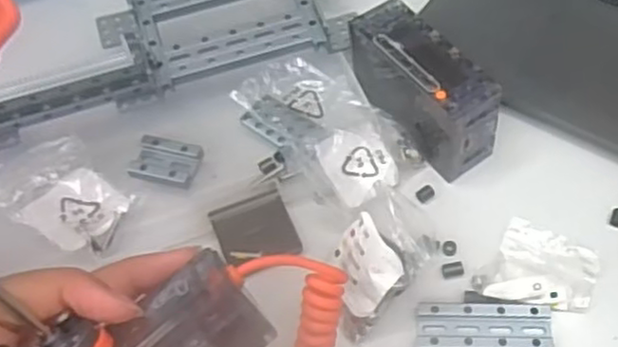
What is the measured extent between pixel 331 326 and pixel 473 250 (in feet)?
0.383

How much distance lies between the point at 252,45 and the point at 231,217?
99 millimetres

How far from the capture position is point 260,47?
39.6cm

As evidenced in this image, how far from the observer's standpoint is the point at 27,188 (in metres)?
0.378

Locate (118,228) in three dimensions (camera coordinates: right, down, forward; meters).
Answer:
(-0.093, 0.028, 0.365)

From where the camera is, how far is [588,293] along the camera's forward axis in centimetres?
31.7

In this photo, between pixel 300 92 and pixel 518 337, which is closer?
pixel 518 337

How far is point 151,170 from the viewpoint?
0.381 meters

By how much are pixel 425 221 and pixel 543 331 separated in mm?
83

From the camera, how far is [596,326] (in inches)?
12.14

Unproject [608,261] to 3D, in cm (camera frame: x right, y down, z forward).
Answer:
(15.2, 4.4, 32.5)

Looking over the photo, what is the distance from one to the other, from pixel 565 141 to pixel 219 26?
0.207 metres

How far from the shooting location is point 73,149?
38.8 centimetres

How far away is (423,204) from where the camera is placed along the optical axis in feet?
1.182

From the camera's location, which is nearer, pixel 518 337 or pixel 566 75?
pixel 518 337

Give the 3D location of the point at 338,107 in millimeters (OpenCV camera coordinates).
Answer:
(18, -37, 392)

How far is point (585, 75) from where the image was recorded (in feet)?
1.261

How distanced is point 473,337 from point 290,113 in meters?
0.163

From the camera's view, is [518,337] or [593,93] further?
[593,93]

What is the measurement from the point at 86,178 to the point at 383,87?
0.166 m

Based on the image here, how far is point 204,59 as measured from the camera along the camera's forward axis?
0.397m
